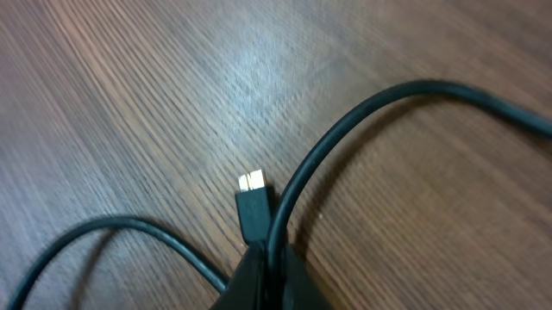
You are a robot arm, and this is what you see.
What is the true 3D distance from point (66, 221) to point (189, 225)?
Roughly 2.4 inches
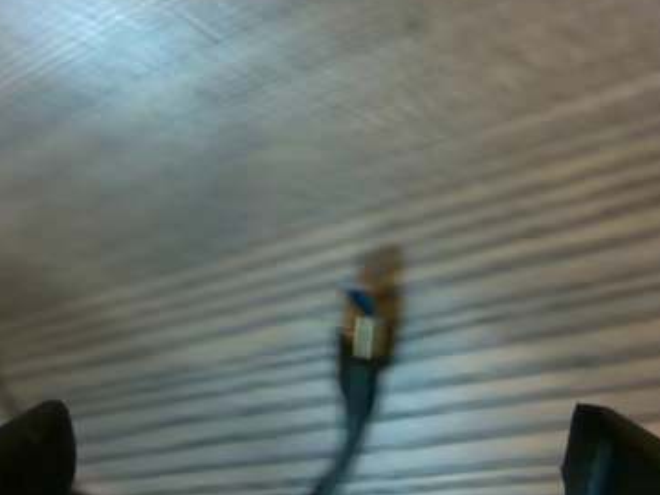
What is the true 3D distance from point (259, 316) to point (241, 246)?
Roughly 0.8 inches
